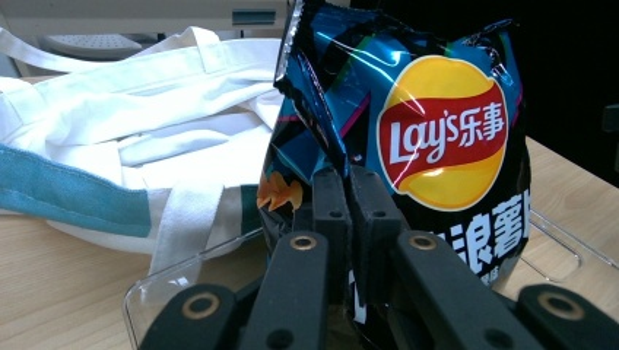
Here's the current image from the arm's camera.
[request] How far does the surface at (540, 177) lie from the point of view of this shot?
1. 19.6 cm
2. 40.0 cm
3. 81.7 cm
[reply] 2
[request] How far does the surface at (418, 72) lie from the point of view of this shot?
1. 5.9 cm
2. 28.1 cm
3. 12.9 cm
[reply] 3
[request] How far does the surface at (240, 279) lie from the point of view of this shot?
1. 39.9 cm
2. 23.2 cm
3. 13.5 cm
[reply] 2
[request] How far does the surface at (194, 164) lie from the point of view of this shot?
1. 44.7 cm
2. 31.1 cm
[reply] 2
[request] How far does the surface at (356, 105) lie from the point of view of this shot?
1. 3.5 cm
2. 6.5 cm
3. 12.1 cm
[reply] 3
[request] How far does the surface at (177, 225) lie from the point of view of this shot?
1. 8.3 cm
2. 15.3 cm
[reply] 2
